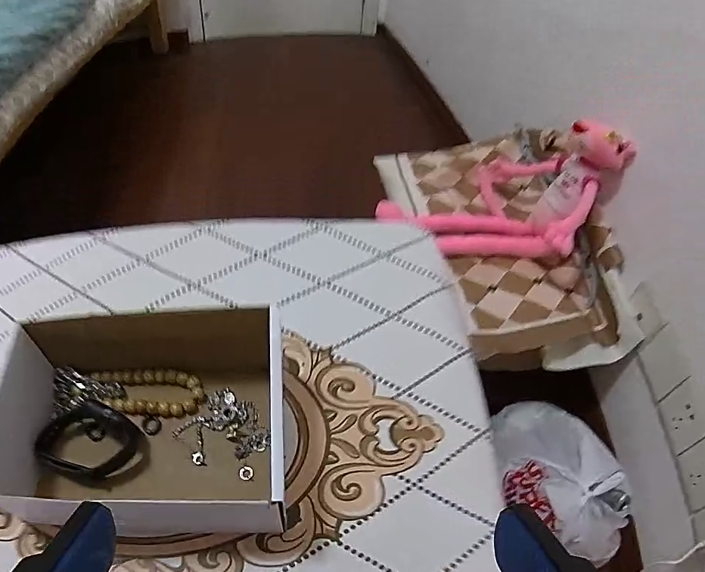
whats closer to the camera point (181, 70) or point (92, 412)
[1] point (181, 70) [2] point (92, 412)
Answer: [2] point (92, 412)
which is nearer, point (436, 467) or point (578, 267)
[1] point (578, 267) [2] point (436, 467)
Answer: [2] point (436, 467)
does point (43, 570) sit closer to the lens than point (537, 485) does
[1] Yes [2] No
Answer: [1] Yes
Depth of point (409, 193) from the viewer?
[1] 1439 millimetres [2] 512 millimetres [3] 859 millimetres [4] 306 millimetres
Answer: [3] 859 millimetres
How far would I have to move to get from point (181, 70) to point (537, 485) in a straight line?
[1] 2021 millimetres [2] 1055 millimetres [3] 288 millimetres [4] 551 millimetres
Answer: [1] 2021 millimetres
If you measured straight from point (43, 570) to point (92, 412) with a ruler, what would you get?
[1] 423 millimetres [2] 224 millimetres
Answer: [2] 224 millimetres
In three-dimensional space, how far apart are point (409, 193) and point (436, 467)?
[1] 643 millimetres [2] 225 millimetres [3] 381 millimetres
Answer: [1] 643 millimetres
